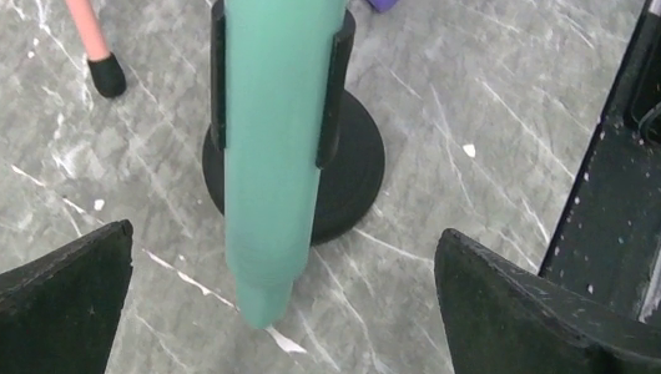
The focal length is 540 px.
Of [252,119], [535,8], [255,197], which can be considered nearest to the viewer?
[252,119]

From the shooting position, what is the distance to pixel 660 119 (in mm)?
391

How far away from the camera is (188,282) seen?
31.2 centimetres

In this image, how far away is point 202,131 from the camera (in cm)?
34.9

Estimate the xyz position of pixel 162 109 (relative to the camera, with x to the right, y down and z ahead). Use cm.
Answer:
(-11.1, -5.2, 35.1)

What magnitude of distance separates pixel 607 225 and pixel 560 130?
0.07 meters

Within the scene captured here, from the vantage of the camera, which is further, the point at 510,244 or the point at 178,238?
the point at 510,244

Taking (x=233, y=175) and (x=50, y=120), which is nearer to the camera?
(x=233, y=175)

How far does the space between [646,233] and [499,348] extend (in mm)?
318

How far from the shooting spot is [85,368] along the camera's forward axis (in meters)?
0.12

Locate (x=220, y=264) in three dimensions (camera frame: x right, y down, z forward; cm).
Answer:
(-6.6, 4.6, 31.9)

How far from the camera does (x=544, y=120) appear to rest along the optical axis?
0.39 meters

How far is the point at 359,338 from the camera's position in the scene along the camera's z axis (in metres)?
0.32

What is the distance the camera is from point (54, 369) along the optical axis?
10.2cm

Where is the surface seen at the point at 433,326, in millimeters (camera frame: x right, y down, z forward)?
(61, 82, 325)

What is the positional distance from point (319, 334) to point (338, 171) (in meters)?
0.10

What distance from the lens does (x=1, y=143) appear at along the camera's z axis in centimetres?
32.5

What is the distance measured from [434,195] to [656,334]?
276 millimetres

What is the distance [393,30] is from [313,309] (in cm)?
21.5

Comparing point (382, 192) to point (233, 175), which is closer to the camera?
point (233, 175)

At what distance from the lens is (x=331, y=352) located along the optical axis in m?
0.31

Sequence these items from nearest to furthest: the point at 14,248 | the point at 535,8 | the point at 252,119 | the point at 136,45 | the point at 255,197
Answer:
the point at 252,119, the point at 255,197, the point at 14,248, the point at 136,45, the point at 535,8

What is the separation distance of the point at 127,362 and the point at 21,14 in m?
0.25
